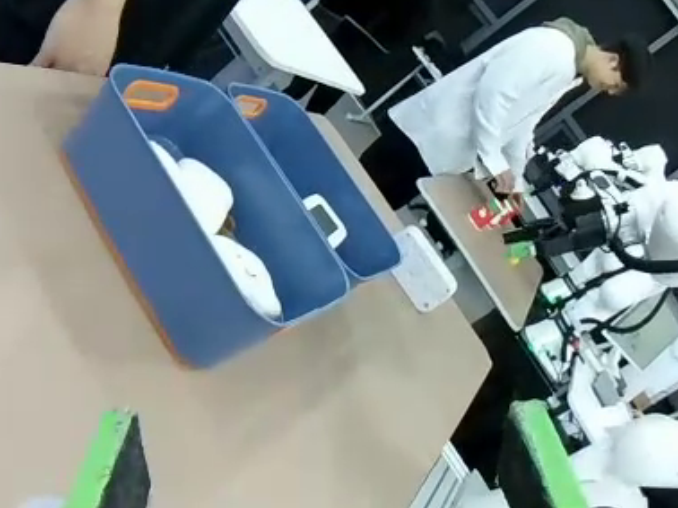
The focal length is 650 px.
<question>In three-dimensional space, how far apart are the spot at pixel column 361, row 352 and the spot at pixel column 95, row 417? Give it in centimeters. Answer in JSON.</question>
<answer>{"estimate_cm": 43.3}</answer>
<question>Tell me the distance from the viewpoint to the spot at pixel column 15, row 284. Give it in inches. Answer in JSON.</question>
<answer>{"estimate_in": 17.1}</answer>
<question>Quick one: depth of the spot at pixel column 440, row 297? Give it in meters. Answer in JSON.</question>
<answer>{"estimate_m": 1.053}</answer>
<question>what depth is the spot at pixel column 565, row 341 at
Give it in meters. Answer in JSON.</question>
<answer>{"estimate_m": 2.111}</answer>
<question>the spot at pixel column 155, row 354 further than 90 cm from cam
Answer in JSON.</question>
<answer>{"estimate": false}</answer>
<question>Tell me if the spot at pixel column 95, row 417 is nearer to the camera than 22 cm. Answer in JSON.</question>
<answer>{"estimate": false}</answer>
